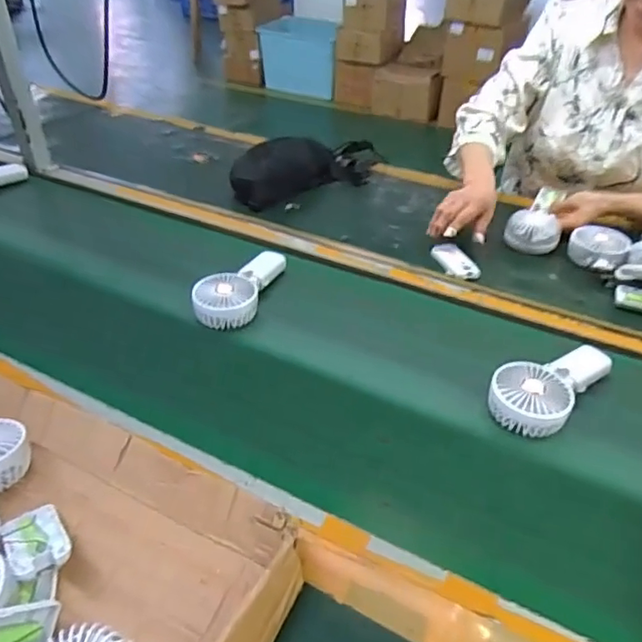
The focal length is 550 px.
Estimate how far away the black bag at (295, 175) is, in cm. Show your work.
Opposite edges: (230, 184), (374, 147)
Actual size ≈ 30.8 cm
Apparent size = √((374 − 230)² + (184 − 147)²) = 149 px
Distance = focal length × actual size ÷ apparent size = 550 × 30.8 ÷ 149 = 113.7 cm
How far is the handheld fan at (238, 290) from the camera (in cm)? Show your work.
Opposite edges: (192, 306), (286, 265)
Actual size ≈ 15.2 cm
Apparent size = √((286 − 192)² + (306 − 265)²) = 103 px
Distance = focal length × actual size ÷ apparent size = 550 × 15.2 ÷ 103 = 81.2 cm
